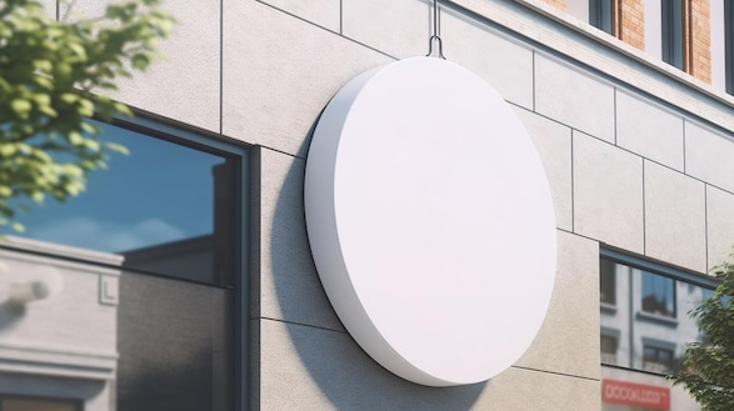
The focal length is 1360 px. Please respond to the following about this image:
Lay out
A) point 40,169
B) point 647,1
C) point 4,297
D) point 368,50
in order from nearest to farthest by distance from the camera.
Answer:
point 40,169 → point 4,297 → point 368,50 → point 647,1

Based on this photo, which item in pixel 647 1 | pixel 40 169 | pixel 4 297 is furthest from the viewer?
pixel 647 1

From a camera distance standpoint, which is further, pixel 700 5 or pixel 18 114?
pixel 700 5

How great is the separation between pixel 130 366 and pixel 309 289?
6.63 feet

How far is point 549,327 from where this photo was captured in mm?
14791

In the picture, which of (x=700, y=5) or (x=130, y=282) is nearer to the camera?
(x=130, y=282)

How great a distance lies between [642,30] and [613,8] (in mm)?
733

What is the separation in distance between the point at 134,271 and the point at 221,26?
2.23 meters

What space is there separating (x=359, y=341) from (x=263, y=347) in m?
1.14

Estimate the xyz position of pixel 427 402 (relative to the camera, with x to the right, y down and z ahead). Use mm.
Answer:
(574, 1890, 12967)

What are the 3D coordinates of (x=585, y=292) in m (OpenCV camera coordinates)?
(2.50, 1.00, 15.46)

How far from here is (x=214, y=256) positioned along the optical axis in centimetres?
1154

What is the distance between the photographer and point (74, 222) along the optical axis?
1028 cm

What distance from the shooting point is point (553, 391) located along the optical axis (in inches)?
580

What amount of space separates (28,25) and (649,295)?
12583mm

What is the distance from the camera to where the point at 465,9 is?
14215 mm

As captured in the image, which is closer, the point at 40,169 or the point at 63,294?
the point at 40,169

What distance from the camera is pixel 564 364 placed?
14946 millimetres

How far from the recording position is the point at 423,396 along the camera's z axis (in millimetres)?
12944

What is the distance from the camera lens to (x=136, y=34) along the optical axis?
18.0ft

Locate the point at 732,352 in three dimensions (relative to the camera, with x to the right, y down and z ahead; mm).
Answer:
(4231, 1710, 15697)

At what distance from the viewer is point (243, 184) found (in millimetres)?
11707

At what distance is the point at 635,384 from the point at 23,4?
12422 mm
